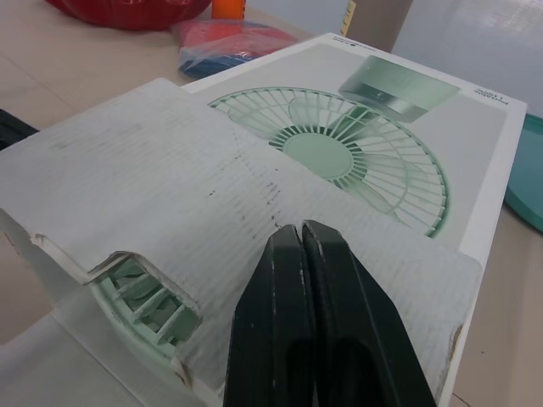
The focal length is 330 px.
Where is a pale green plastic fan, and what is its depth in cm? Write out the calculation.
Pixel: (361, 150)
Edge pixels: (256, 88), (447, 202)
Apparent size = sqrt((447 - 256)^2 + (202 - 88)^2) = 222 px
True size: about 10.3 cm
Distance = focal length * true size / apparent size = 330 * 10.3 / 222 = 15.3 cm
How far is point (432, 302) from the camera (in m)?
0.09
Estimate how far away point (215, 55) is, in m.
0.33
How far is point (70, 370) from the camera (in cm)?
14.0
